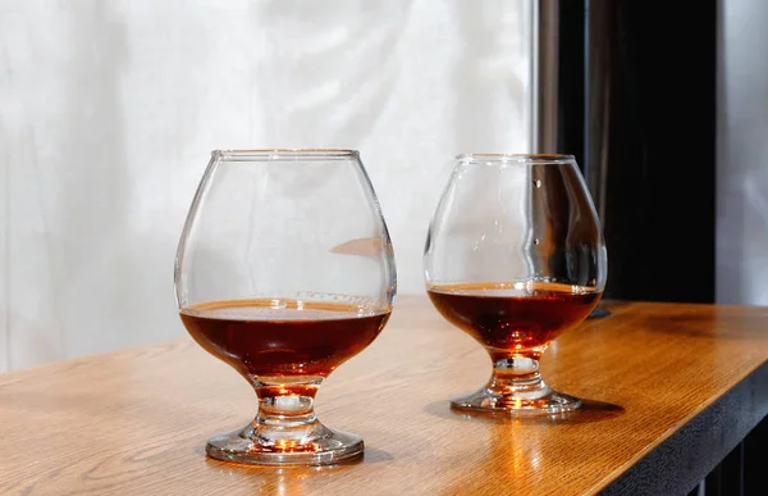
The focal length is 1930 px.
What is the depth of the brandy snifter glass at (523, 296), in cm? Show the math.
Edges: (515, 155), (515, 413)
Physical span ~ 12.3 cm
Span in pixels = 413 - 155 = 258 px
Depth = focal length * physical span / span in pixels = 1930 * 12.3 / 258 = 92.0 cm
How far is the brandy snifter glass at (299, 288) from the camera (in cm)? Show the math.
Edges: (286, 149), (286, 464)
Physical span ~ 12.8 cm
Span in pixels = 464 - 149 = 315 px
Depth = focal length * physical span / span in pixels = 1930 * 12.8 / 315 = 78.4 cm
